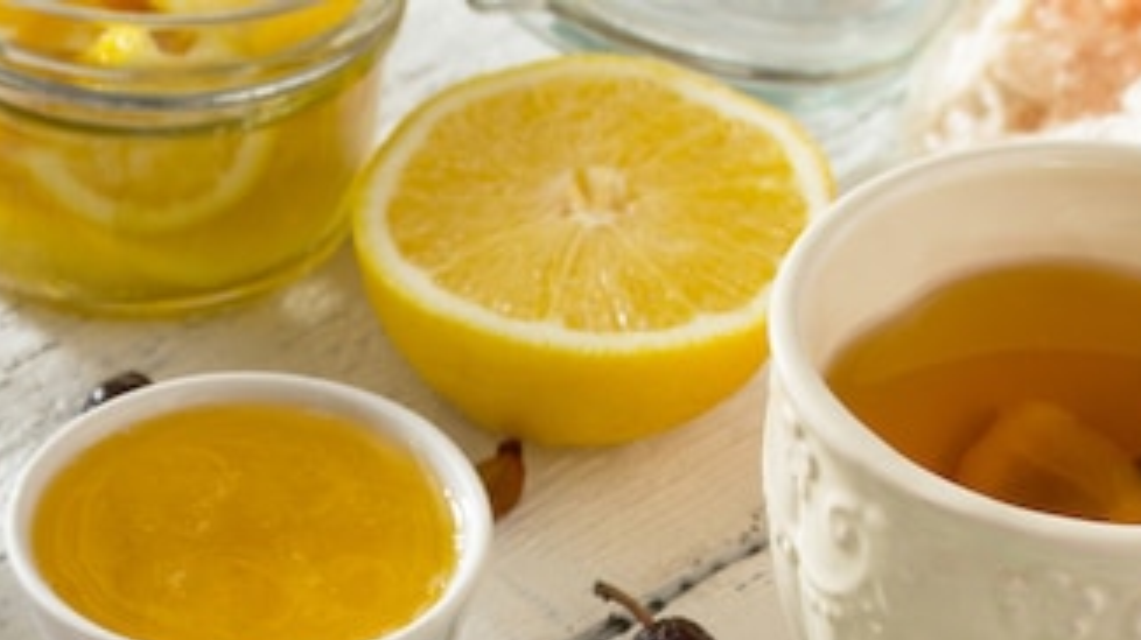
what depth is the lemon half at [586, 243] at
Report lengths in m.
0.650 metres.
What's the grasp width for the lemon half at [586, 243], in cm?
7.2 centimetres.
